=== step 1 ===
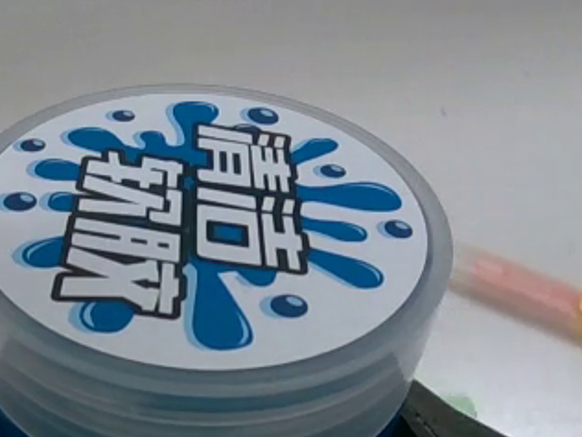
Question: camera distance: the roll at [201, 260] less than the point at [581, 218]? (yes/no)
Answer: Yes.

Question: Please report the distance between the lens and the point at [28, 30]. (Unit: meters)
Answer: Roughly 0.519 meters from the viewpoint.

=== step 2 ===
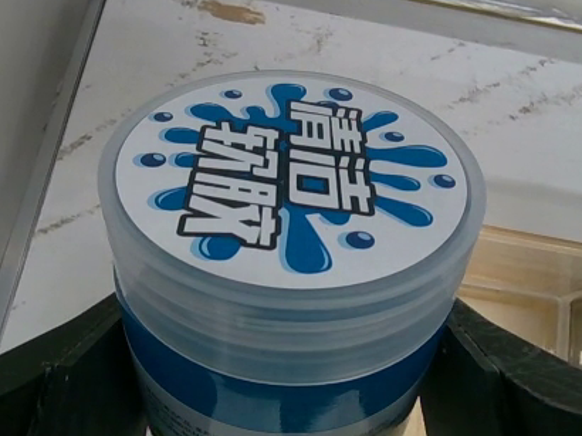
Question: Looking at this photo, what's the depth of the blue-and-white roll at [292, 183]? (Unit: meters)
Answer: Somewhere near 0.088 meters.

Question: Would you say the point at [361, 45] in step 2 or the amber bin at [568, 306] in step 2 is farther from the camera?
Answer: The point at [361, 45] in step 2 sits farther back.

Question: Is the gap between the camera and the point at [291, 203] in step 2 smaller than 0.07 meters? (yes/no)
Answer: No.

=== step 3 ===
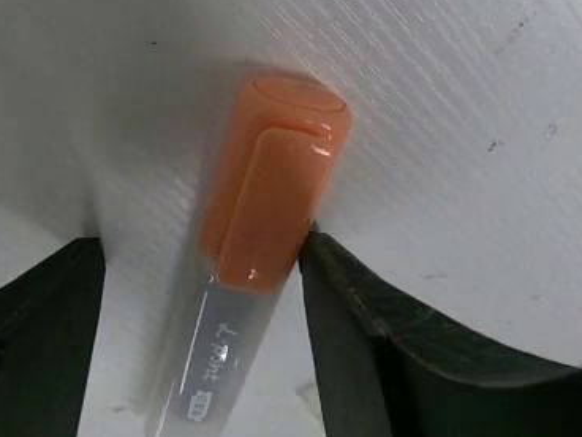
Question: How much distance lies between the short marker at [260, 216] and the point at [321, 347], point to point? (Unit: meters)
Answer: Just about 0.029 meters.

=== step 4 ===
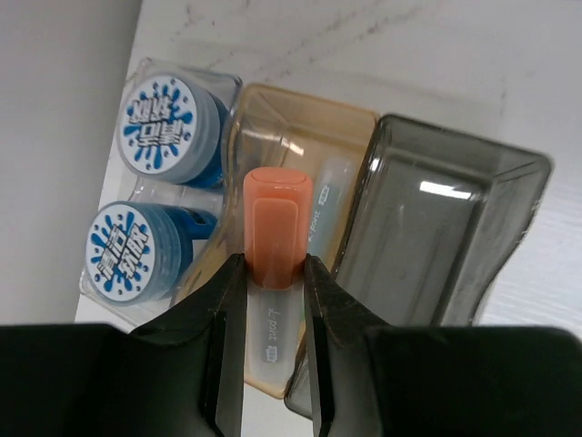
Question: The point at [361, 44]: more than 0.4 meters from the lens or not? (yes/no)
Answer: No.

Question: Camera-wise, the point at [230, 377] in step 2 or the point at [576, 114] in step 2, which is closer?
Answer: Going with the point at [230, 377] in step 2.

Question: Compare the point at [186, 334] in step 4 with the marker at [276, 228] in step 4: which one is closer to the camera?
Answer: The point at [186, 334] in step 4.

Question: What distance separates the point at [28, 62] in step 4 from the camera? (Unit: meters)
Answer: Depth: 0.263 meters.

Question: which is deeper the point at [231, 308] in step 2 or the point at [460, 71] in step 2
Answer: The point at [460, 71] in step 2 is the farther one.

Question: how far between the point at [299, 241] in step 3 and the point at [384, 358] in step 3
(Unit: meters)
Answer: Just about 0.049 meters.

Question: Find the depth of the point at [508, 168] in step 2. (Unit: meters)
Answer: Close to 0.248 meters.

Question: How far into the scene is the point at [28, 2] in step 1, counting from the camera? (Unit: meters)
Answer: 0.539 meters, roughly.

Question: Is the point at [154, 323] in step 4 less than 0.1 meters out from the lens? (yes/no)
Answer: Yes.

